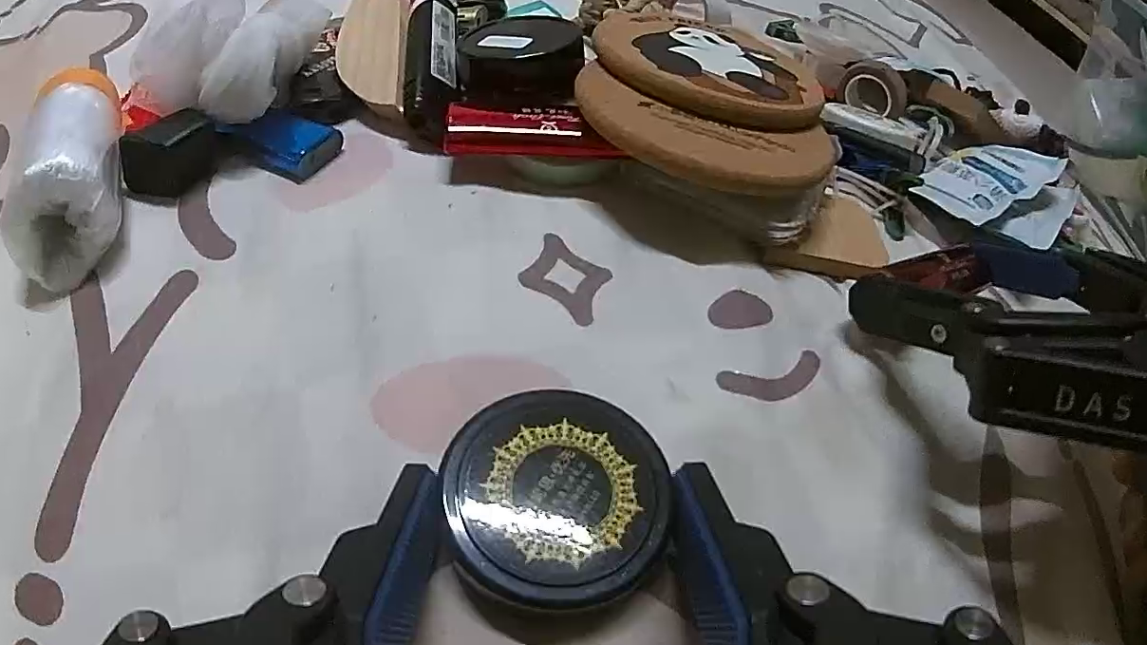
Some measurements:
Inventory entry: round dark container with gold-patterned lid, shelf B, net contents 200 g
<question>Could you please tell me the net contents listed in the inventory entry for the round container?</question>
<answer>200 g</answer>
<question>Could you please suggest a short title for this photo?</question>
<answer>Gripper at Work Beside a Cluttered Spread</answer>
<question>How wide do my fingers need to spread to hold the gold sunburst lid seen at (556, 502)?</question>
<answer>0.046 m</answer>
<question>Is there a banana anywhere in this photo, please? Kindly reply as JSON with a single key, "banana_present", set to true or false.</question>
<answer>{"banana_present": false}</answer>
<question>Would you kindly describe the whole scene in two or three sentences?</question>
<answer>A gripper with black and blue jaws is around a round, dark container with a gold pattern on its lid, above a pale cloth printed with mauve and pink shapes. Along the far side is a jumble of items, including round brown pieces with a panda picture, a red packet, a roll of tape and plastic bags. Another black jaw-like device reaches in from the right.</answer>
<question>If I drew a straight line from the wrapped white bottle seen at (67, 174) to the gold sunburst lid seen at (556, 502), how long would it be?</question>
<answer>0.163 m</answer>
